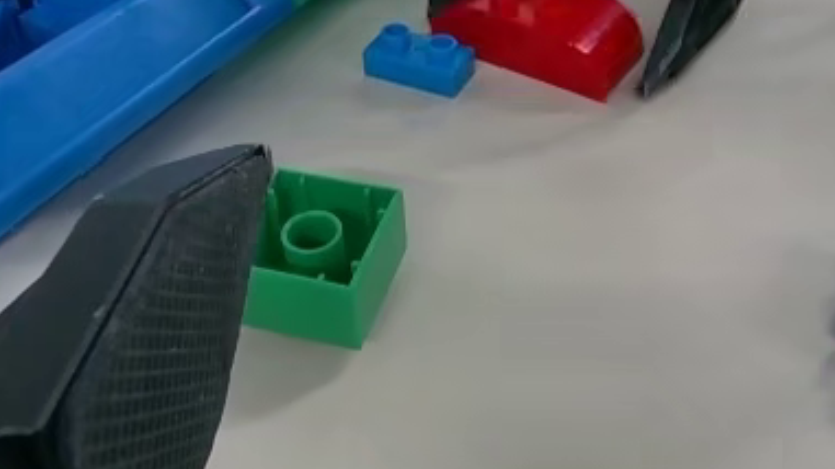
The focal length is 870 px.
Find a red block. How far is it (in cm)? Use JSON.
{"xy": [553, 29], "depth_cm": 25.6}
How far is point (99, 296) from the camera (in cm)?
6.5
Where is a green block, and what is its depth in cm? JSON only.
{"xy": [329, 259], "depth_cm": 18.4}
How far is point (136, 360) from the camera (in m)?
0.07
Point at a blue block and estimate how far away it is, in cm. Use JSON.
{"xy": [426, 62], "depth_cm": 25.9}
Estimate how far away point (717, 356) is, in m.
0.18
